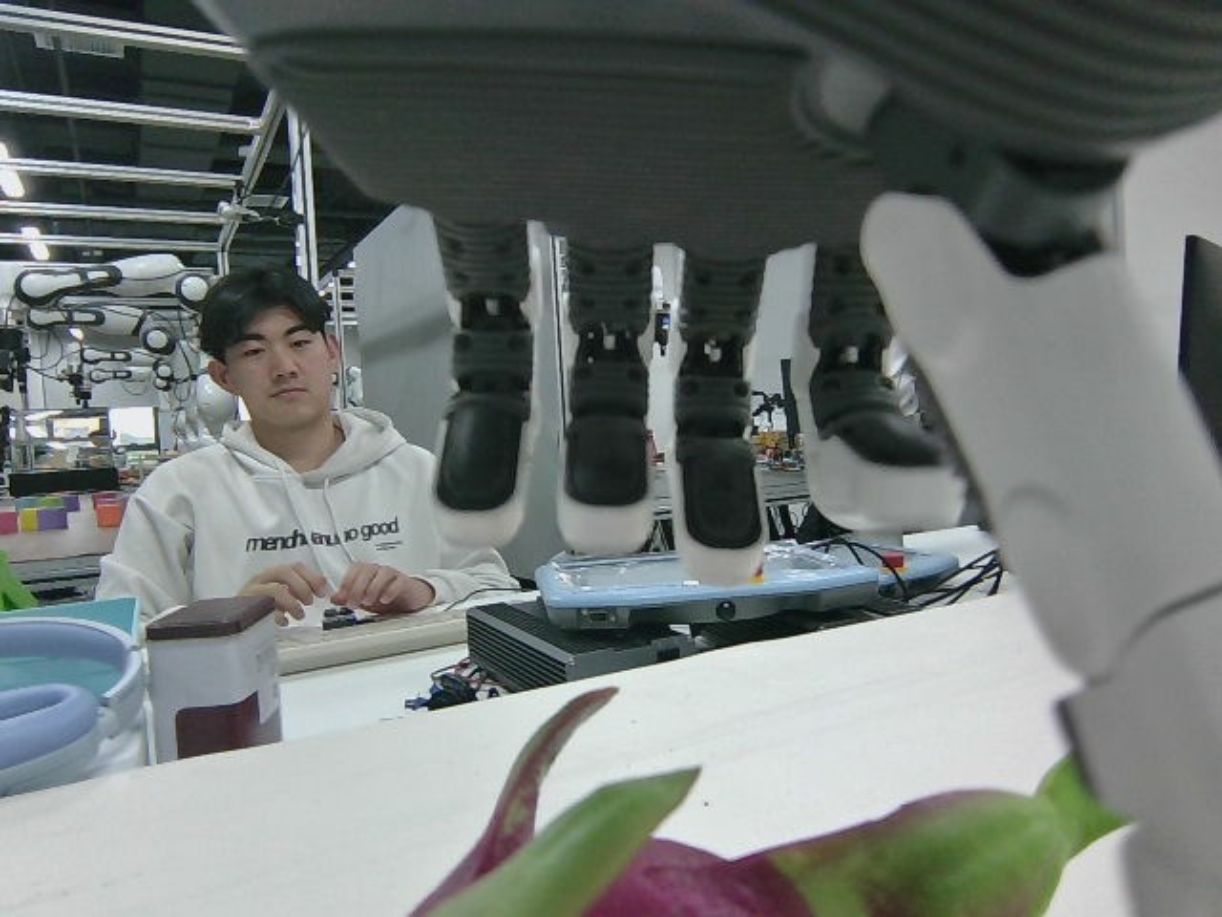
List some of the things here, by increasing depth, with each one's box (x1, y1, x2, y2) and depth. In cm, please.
- dragon fruit: [412, 688, 1125, 917], 16.6 cm
- light blue plastic tray: [537, 543, 878, 630], 76.8 cm
- white keyboard: [277, 590, 537, 674], 93.5 cm

